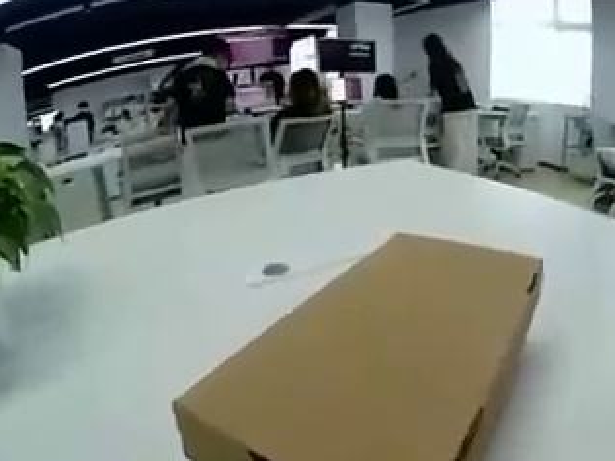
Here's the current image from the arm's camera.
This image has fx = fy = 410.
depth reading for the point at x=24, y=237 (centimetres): 49.9
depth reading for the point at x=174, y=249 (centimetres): 72.9
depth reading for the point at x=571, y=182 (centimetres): 403.4
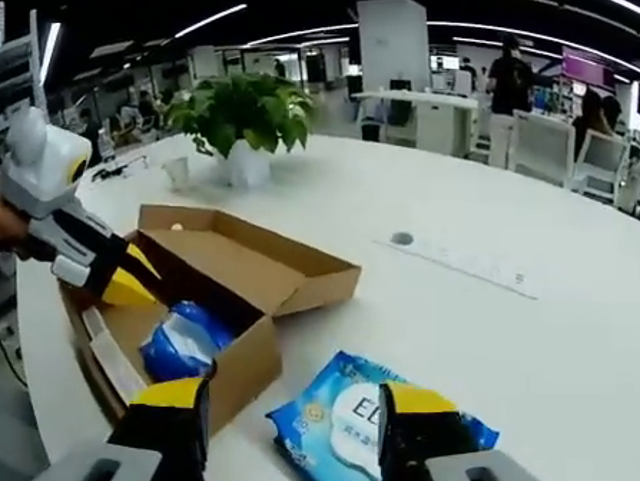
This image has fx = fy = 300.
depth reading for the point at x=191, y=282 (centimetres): 32.9
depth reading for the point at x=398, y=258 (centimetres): 46.4
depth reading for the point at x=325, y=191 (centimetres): 70.3
